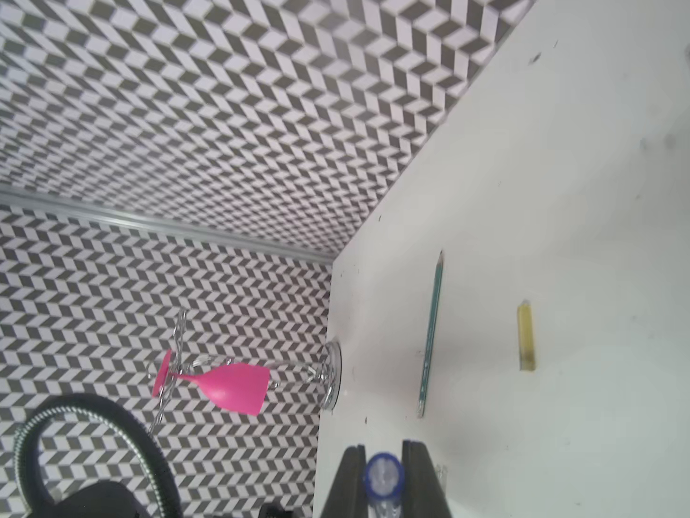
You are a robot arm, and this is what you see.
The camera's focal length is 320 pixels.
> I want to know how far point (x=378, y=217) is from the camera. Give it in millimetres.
573 mm
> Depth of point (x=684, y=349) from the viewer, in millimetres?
143 mm
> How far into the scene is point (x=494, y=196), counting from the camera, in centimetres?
29.5 cm
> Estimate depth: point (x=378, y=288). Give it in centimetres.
51.8 cm
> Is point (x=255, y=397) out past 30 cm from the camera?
yes
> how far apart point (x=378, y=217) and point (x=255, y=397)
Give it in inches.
14.2 in
